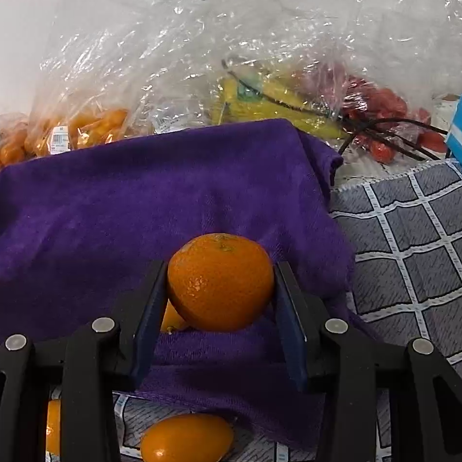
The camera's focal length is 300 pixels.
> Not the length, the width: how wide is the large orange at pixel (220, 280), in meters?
0.039 meters
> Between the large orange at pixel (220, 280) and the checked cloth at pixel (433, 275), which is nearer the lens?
the large orange
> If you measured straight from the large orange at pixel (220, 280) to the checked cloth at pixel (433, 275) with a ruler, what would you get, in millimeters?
142 millimeters
